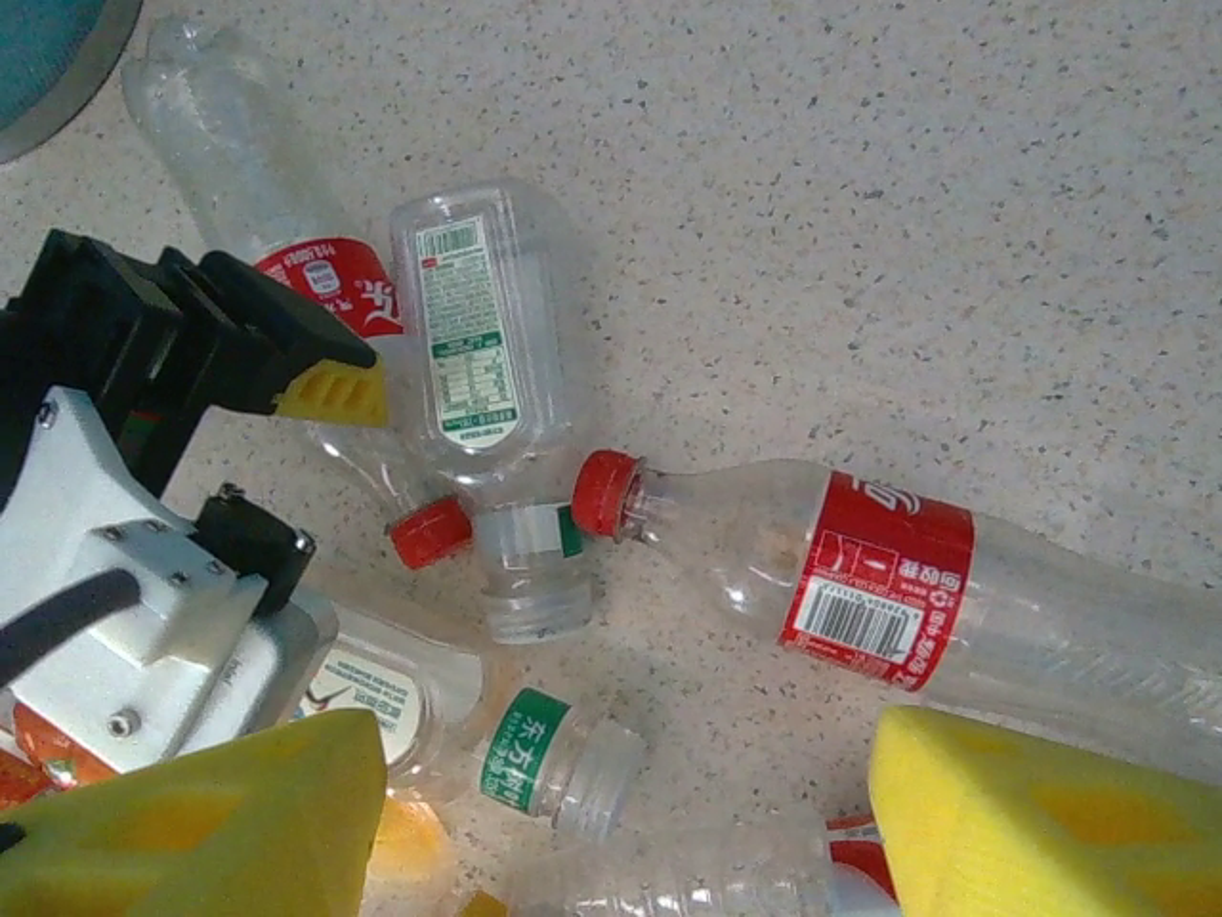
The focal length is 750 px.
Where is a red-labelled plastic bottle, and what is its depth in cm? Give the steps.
Location: (930, 597)
Opposite edges: (883, 679), (939, 503)
Apparent size = sqrt((939 - 883)^2 + (679 - 503)^2) = 185 px
Real size ≈ 5.7 cm
Depth = focal length * real size / apparent size = 750 * 5.7 / 185 = 23.1 cm
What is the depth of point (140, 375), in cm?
16.7
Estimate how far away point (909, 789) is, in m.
0.083
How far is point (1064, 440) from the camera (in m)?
0.268
